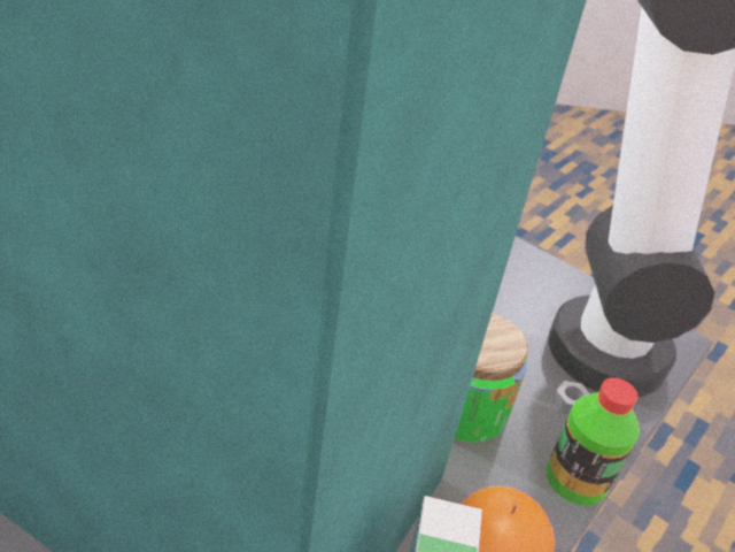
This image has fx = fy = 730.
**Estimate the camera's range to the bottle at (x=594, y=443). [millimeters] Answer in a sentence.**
The image puts the bottle at (x=594, y=443) at a depth of 629mm.

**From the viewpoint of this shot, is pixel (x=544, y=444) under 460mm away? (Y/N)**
N

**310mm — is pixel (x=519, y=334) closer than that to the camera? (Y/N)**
N

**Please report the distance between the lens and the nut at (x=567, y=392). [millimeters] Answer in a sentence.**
The z-distance from the camera to the nut at (x=567, y=392) is 780mm.

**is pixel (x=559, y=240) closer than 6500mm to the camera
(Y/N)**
Y

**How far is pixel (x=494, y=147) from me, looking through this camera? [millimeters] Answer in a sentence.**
The distance from the camera to pixel (x=494, y=147) is 364mm.

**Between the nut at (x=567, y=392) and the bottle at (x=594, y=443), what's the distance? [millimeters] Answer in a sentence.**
The 3D distance between the nut at (x=567, y=392) and the bottle at (x=594, y=443) comes to 153mm.

